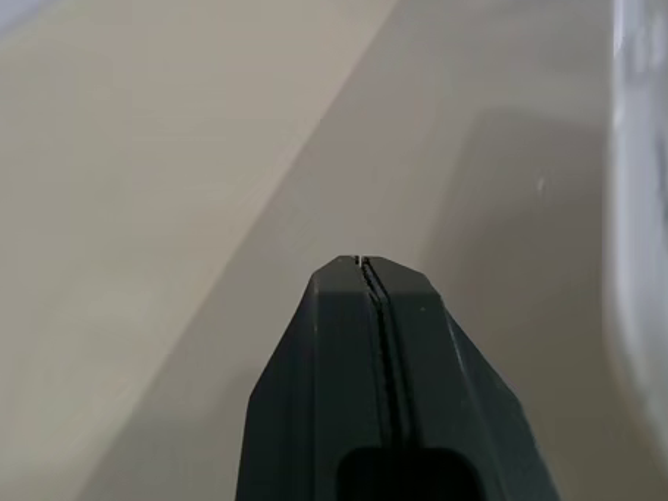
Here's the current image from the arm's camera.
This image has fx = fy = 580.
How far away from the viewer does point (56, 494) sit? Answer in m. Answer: 0.18 m
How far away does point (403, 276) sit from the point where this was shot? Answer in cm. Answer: 8 cm
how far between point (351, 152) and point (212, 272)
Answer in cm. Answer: 10 cm
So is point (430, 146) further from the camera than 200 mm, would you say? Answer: yes
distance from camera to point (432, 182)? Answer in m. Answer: 0.27 m
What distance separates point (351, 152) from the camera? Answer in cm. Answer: 30 cm
